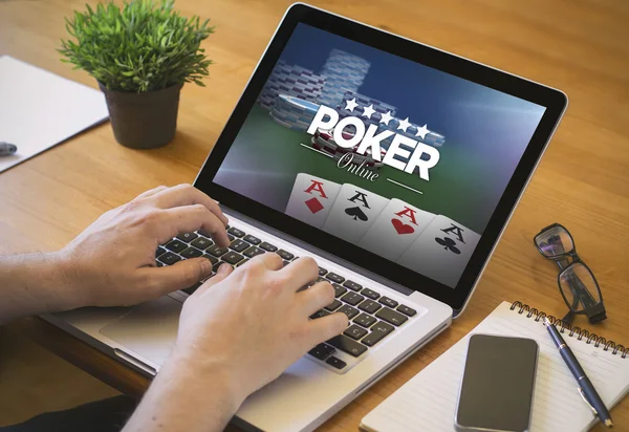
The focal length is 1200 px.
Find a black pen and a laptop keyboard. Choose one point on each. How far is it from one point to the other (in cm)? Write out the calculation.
Black pen: pixel (580, 376), depth ≈ 121.8 cm
Laptop keyboard: pixel (346, 297), depth ≈ 128.3 cm
Offset in the image plane ≈ 24.7 cm
Depth offset = 128.3 - 121.8 = 6.5 cm
Total distance = √(offset in the image plane² + depth offset²) = √(24.7² + 6.5²) = 25.5 cm
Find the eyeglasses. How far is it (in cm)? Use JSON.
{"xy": [571, 274], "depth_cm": 137.4}
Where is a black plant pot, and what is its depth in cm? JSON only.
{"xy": [144, 116], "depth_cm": 151.3}
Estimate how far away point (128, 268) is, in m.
1.245
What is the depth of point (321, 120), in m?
1.396
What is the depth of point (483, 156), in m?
1.319
